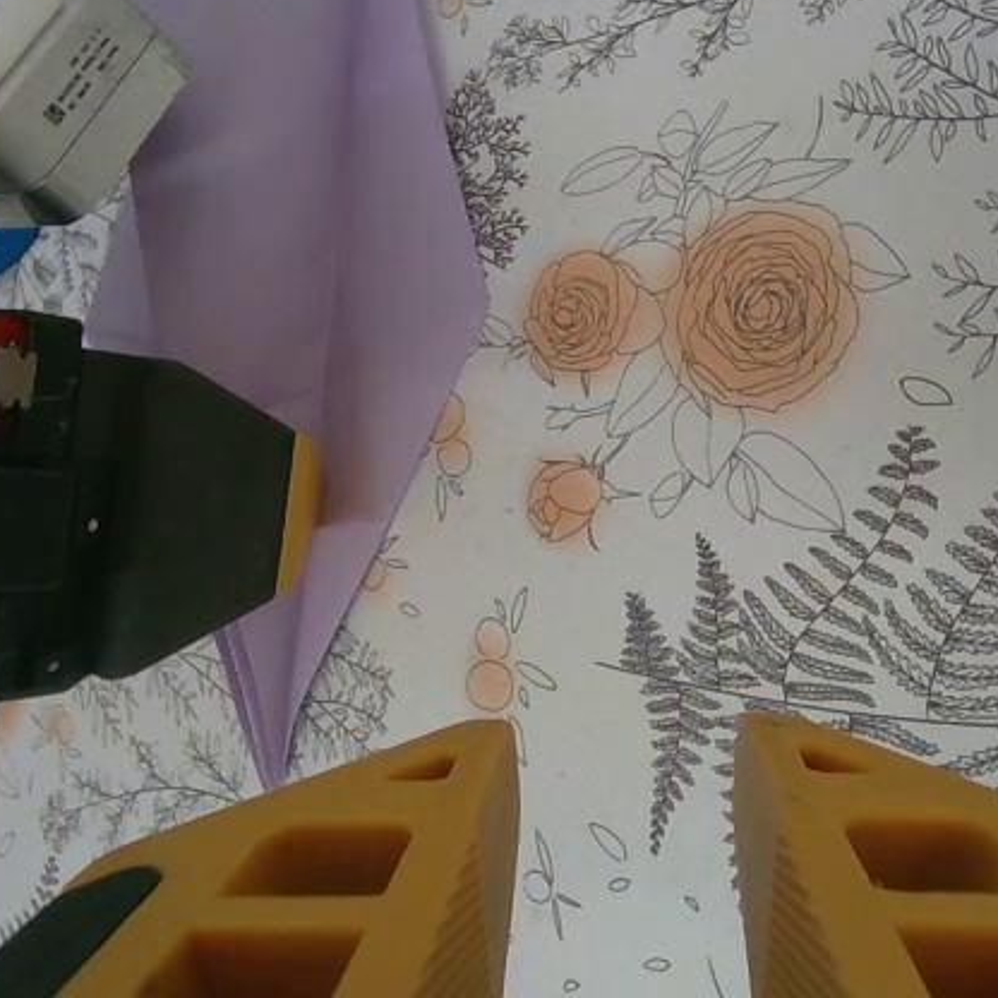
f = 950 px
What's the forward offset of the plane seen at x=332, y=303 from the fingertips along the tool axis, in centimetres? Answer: roughly 16.2 centimetres
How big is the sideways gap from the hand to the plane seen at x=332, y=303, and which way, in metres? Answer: left 0.075 metres
